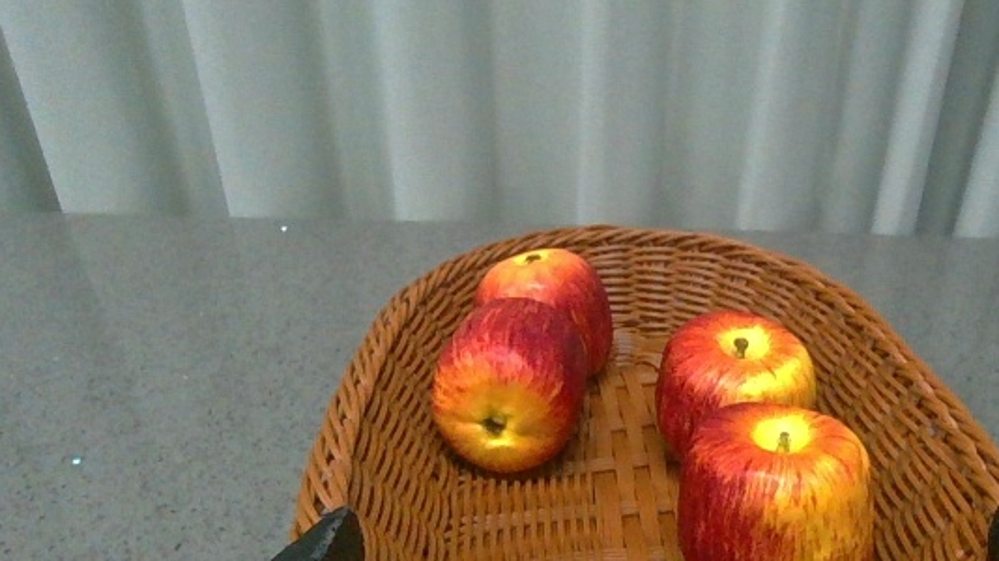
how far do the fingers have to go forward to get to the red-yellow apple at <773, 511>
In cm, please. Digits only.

9.9

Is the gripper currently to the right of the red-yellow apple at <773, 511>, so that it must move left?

No.

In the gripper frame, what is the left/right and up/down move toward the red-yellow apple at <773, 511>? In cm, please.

right by 4.6, down by 8.5

